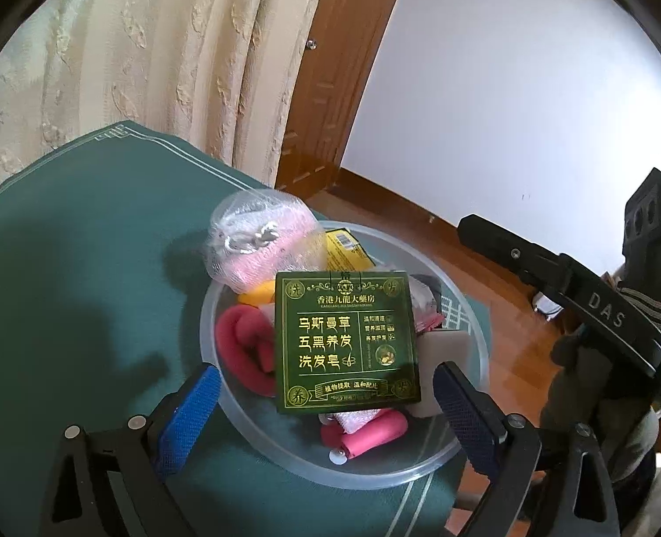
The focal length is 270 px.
### quick q: the spot at (322,400) under 7 centimetres from the cam? (yes/no)
No.

### the depth at the green box seen at (347,343)? Round it.
12 centimetres.

### Could you figure out which of the spot at (455,461) and the spot at (308,492) is farther away?
The spot at (455,461).

### How far away from the viewer does the bowl seen at (415,470) sit? Round it.
12 centimetres.

### How far back from the lens is the spot at (451,98)? Round it.
128 centimetres.

